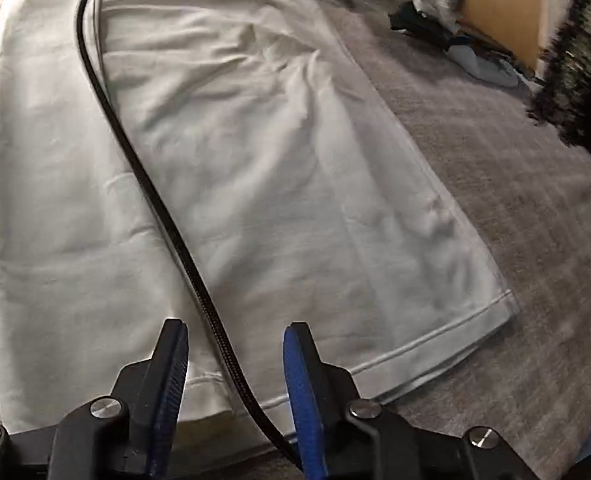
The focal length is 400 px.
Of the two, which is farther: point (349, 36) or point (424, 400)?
point (349, 36)

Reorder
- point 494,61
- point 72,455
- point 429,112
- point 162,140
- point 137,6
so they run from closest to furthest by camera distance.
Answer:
point 72,455 < point 162,140 < point 137,6 < point 429,112 < point 494,61

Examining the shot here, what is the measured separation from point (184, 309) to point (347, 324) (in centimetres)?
7.5

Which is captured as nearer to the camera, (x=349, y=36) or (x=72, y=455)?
(x=72, y=455)

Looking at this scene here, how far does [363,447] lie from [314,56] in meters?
0.278

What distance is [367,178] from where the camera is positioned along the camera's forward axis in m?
0.236

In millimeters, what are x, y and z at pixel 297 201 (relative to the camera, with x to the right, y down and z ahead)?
(1, -20, 209)

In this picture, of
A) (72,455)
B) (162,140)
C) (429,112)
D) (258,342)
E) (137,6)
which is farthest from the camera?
(429,112)

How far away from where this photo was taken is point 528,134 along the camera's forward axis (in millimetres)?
391

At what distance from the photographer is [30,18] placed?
0.730 ft

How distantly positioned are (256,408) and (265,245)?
0.076 metres

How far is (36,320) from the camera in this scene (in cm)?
13.5

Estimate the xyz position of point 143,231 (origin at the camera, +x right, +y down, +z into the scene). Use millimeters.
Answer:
(-69, -4, 172)

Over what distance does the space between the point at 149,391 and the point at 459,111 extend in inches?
14.02

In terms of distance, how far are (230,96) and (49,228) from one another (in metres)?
0.137

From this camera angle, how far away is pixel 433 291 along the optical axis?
214mm

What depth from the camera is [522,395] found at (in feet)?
0.666

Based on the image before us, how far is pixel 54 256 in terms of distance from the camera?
15.1 centimetres

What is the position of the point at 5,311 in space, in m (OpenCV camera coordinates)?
(-0.118, 0.031, 0.131)

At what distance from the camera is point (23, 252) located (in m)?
0.145

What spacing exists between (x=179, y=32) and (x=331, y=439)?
28.2 centimetres

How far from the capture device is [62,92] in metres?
0.195

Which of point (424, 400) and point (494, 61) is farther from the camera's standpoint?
point (494, 61)
